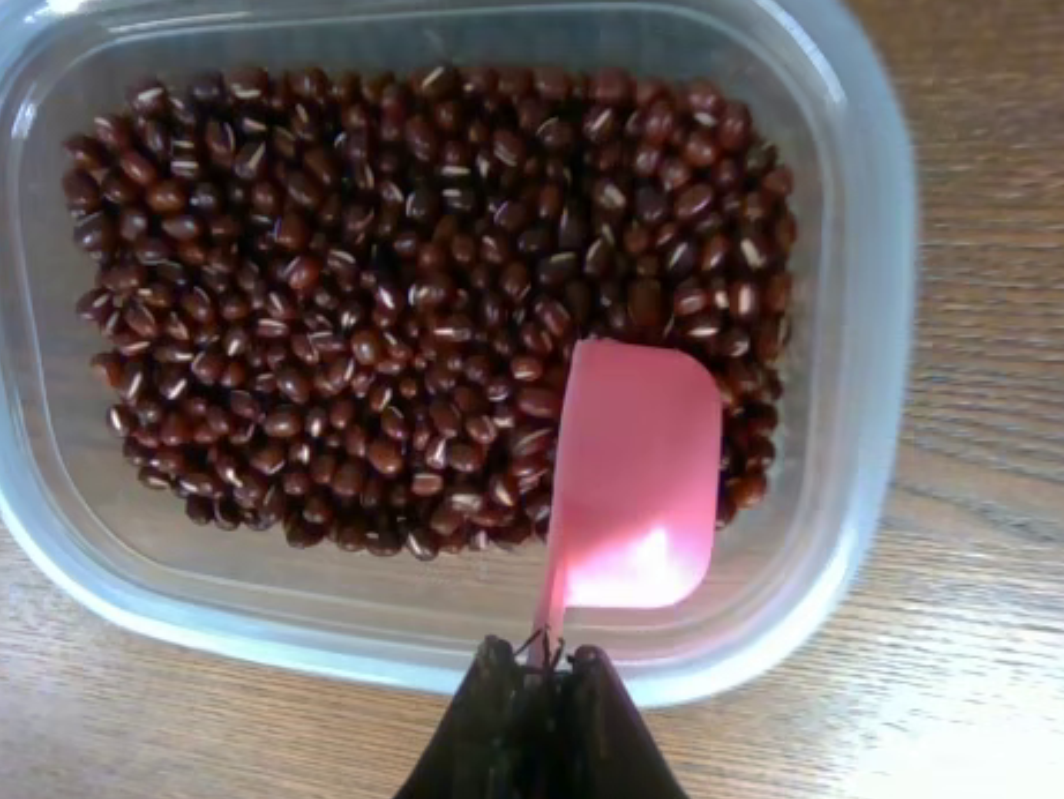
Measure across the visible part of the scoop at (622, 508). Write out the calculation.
Physical size ≈ 2.5 cm
Opposite edges: (552, 499), (713, 520)
Apparent size = √((713 − 552)² + (520 − 499)²) = 162 px
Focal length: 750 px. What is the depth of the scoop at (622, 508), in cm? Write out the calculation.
Distance from the camera = focal length × physical size / apparent size = 750 × 2.5 / 162 = 11.6 cm
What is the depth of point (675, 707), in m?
0.199
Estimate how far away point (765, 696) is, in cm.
19.3
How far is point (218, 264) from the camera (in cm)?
14.8
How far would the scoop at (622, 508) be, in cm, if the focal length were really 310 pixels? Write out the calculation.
Distance from the camera = focal length × physical size / apparent size = 310 × 2.5 / 162 = 4.8 cm
